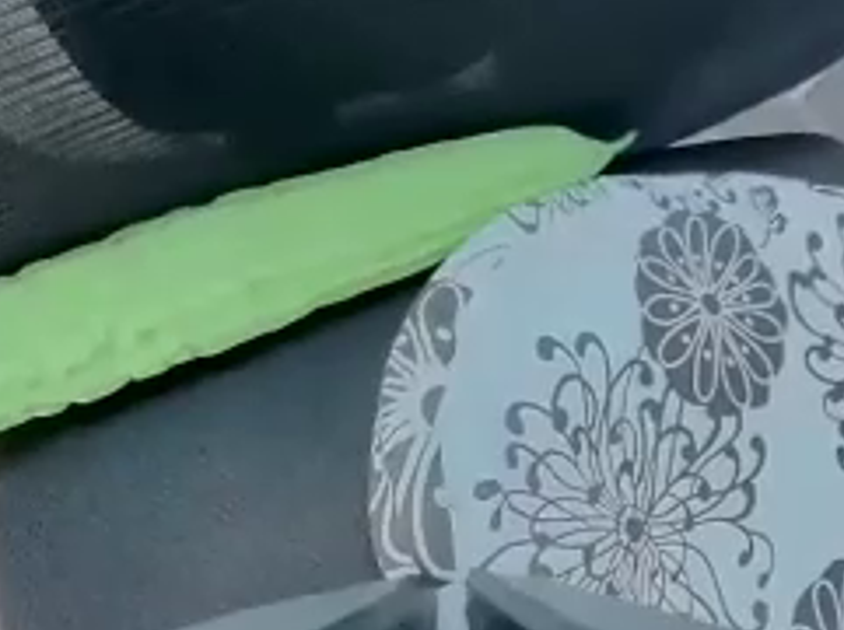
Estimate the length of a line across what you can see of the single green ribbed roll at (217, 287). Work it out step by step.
Physical span ≈ 4.7 cm
Opposite edges: (187, 208), (239, 345)
Apparent span = √((239 - 187)² + (345 - 208)²) = 147 px
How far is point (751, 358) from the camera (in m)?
0.18
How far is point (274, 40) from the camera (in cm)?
12.9
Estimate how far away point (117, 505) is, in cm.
14.2
